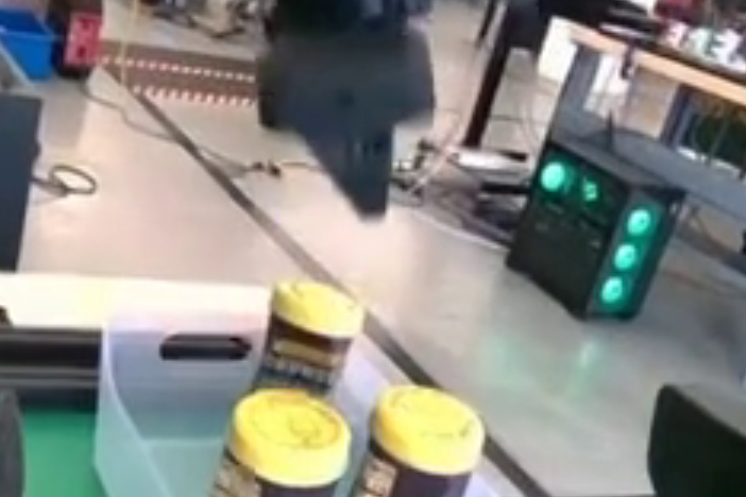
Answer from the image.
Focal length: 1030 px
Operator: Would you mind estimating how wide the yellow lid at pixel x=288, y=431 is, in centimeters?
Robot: 4.9 cm.
